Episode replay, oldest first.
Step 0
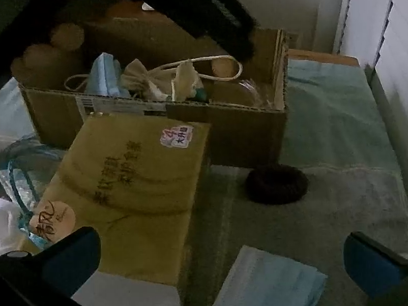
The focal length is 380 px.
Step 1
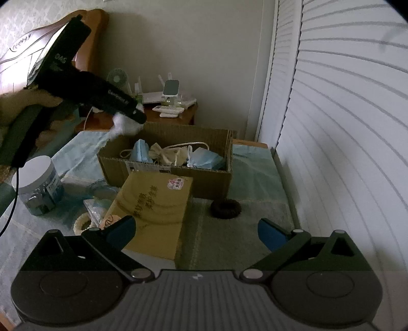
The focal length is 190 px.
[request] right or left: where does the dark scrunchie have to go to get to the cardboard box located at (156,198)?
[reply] left
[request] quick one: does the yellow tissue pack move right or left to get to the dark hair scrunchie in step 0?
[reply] right
